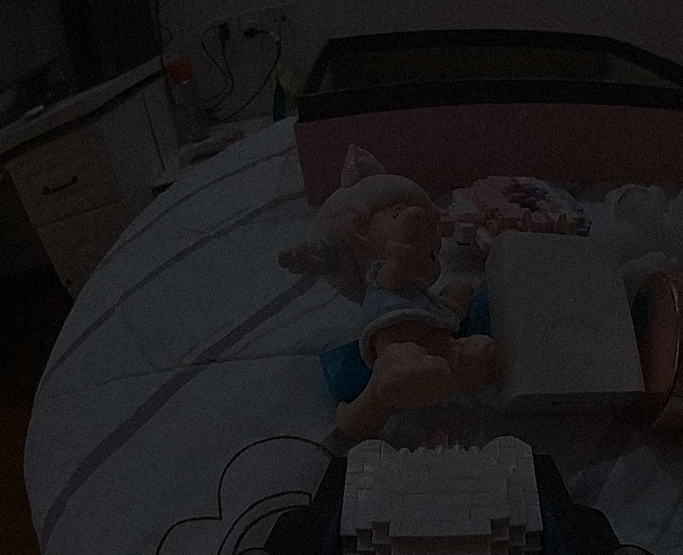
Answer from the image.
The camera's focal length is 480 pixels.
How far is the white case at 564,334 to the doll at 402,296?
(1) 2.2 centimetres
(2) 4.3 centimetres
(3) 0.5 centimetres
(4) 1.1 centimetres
(2) 4.3 centimetres
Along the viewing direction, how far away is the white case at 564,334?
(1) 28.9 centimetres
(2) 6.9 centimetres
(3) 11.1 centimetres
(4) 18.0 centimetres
(3) 11.1 centimetres
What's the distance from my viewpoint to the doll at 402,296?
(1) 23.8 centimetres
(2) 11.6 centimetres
(2) 11.6 centimetres
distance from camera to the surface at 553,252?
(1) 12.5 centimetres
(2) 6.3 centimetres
(1) 12.5 centimetres
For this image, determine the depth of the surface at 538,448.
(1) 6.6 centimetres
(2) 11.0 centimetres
(2) 11.0 centimetres
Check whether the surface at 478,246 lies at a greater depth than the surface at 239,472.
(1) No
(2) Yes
(2) Yes
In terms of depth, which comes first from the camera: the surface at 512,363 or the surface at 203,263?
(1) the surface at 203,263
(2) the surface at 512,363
(2) the surface at 512,363
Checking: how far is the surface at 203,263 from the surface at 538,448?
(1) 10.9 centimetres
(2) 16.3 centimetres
(2) 16.3 centimetres
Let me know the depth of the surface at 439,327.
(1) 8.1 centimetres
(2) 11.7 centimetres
(2) 11.7 centimetres
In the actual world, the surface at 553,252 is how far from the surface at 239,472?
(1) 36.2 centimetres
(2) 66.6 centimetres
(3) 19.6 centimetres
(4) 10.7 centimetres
(4) 10.7 centimetres
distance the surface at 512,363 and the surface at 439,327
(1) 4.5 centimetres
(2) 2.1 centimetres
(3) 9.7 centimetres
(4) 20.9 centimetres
(2) 2.1 centimetres
